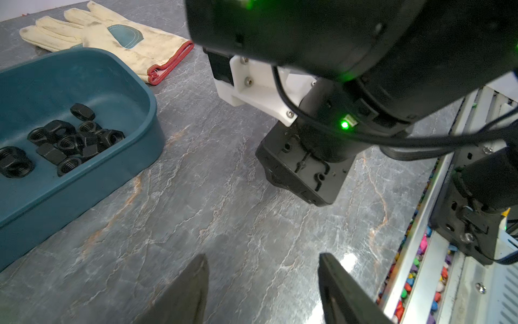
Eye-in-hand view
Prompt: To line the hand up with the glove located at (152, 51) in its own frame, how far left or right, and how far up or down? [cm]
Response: left: 19.3 centimetres, up: 10.3 centimetres

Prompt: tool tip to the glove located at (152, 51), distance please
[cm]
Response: 37.6 centimetres

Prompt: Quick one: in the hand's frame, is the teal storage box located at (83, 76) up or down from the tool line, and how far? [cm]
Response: up: 7.3 centimetres

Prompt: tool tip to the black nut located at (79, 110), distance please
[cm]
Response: 28.9 centimetres

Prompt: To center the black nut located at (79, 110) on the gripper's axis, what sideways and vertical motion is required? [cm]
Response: left: 23.1 centimetres, up: 3.5 centimetres

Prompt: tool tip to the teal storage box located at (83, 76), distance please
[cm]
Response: 30.4 centimetres

